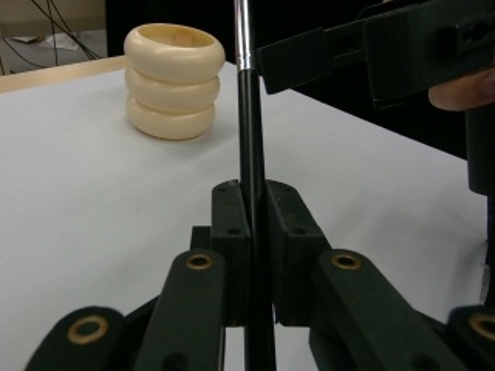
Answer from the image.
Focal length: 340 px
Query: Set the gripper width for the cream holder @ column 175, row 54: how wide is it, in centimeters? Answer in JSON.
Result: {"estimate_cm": 9.5}
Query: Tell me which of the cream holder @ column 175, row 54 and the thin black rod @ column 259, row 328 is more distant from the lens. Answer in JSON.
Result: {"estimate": "cream holder"}
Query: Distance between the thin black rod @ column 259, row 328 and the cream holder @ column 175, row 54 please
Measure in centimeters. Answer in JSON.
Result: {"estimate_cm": 28.1}
